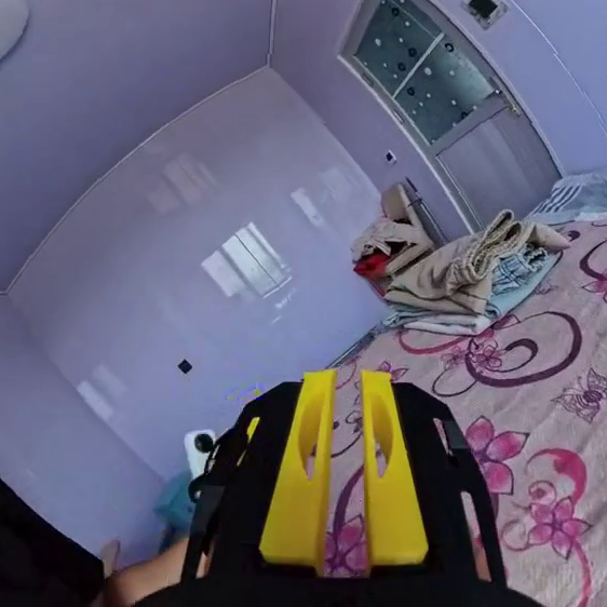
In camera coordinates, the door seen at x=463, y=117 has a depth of 138.1 cm.
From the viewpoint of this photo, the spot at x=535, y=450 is 25.1 cm away.
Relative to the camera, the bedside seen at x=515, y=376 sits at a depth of 38.0 cm.
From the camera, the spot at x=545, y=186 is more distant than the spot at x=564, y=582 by 106.1 cm.
